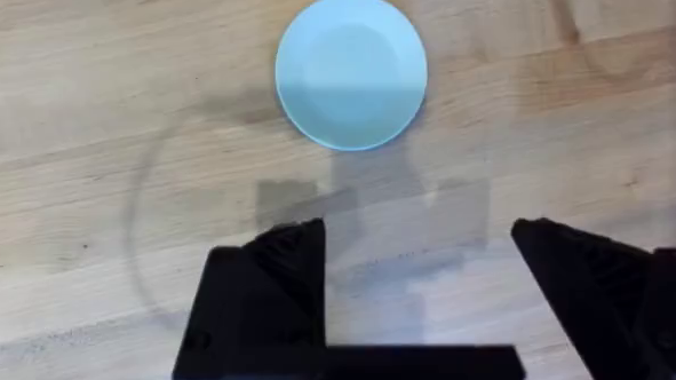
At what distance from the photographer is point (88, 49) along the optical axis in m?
0.304

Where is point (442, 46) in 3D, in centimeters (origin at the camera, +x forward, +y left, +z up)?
(32.8, -8.0, 11.1)

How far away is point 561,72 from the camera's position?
0.339 metres

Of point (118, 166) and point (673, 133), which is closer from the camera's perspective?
point (118, 166)

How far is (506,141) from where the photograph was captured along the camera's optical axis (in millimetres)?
341

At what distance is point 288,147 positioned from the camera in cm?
32.5

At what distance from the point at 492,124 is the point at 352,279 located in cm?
16.9

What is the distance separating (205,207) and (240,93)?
93mm

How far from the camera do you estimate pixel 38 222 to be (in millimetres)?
314

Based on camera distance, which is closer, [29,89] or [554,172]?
[29,89]

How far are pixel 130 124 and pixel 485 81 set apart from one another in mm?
276

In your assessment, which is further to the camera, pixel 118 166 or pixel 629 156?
pixel 629 156

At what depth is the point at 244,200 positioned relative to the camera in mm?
327

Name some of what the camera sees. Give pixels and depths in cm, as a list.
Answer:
- pale sky-blue plate (351,71): 31.9 cm

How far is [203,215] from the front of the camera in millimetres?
325

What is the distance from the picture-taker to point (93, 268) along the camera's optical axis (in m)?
0.322

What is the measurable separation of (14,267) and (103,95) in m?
0.152

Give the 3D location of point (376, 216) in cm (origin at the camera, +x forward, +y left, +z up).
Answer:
(33.9, -3.1, -2.2)
